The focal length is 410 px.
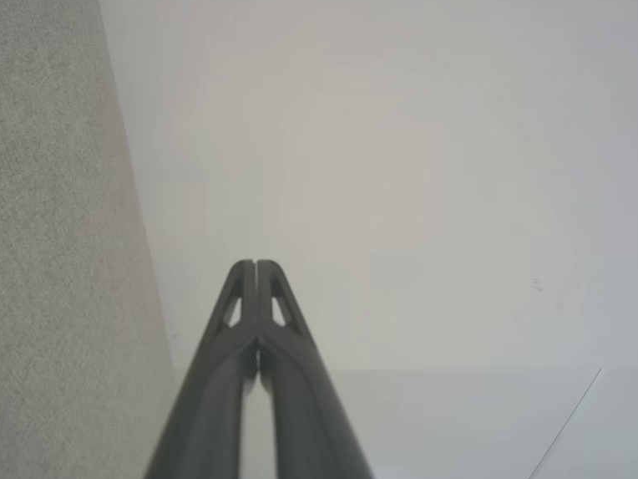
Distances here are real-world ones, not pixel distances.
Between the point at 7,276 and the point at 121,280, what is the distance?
0.460 feet

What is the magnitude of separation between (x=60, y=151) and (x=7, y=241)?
73 mm

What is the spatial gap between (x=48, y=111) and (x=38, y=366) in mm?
144

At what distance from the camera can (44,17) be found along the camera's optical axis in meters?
0.210

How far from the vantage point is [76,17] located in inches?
9.90

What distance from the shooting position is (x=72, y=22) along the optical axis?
0.244 meters

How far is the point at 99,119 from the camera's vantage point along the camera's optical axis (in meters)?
0.288

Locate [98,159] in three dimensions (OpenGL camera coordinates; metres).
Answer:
(-0.165, 0.060, -0.285)

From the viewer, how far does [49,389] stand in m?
0.216

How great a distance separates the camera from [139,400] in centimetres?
35.6

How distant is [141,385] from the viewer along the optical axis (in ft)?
1.199

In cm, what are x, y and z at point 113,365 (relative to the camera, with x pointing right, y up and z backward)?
(-15.7, -9.8, -30.4)

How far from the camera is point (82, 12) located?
10.23 inches

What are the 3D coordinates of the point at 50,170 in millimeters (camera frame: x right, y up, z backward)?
(-156, 40, -216)

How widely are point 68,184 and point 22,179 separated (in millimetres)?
47

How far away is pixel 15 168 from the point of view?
185 mm
